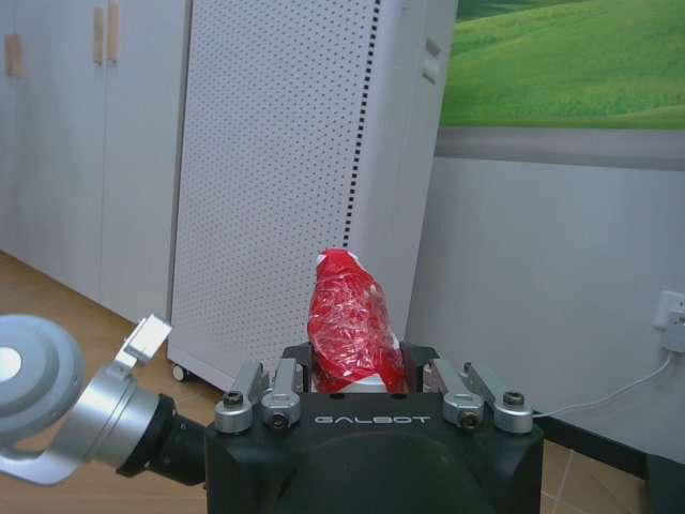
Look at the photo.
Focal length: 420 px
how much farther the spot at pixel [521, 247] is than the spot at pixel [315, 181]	0.28 m
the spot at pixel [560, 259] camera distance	1.02 m
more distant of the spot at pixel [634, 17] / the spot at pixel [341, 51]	The spot at pixel [634, 17]
